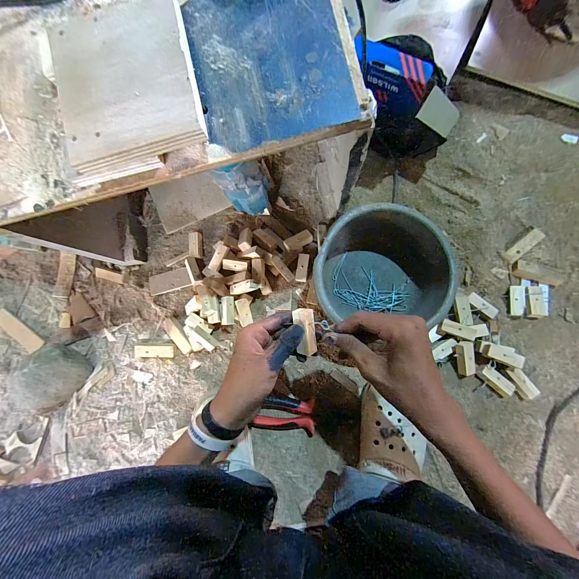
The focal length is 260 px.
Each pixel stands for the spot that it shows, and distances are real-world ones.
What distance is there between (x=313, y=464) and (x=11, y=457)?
0.601 meters

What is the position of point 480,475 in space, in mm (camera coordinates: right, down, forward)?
(176, 171, 239)

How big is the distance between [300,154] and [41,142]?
16.09 inches

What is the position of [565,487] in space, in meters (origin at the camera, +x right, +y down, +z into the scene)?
(0.429, 0.307, 0.404)

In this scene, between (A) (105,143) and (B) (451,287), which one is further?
(B) (451,287)

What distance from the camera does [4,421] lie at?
1.731 feet

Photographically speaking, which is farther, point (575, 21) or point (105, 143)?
point (575, 21)

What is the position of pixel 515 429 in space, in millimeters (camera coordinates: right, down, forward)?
(359, 222, 413)

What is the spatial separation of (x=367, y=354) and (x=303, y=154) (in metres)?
0.443

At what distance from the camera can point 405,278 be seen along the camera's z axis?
1.554 ft

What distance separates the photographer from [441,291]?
407mm

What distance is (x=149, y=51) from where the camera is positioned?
244mm

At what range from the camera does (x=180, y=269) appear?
0.520m

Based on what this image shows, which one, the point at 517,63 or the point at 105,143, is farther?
the point at 517,63

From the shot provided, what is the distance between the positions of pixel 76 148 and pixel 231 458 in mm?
435

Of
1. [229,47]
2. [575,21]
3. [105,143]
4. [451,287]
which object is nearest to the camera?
[105,143]

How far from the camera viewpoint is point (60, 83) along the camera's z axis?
247mm

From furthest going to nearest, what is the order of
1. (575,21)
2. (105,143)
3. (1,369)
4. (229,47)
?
(1,369) → (575,21) → (229,47) → (105,143)

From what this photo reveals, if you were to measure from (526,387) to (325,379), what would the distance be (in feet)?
1.031

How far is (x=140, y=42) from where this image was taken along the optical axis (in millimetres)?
246

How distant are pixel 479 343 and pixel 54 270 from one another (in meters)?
0.842

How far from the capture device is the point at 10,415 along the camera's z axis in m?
0.531

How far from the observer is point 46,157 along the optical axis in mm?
286
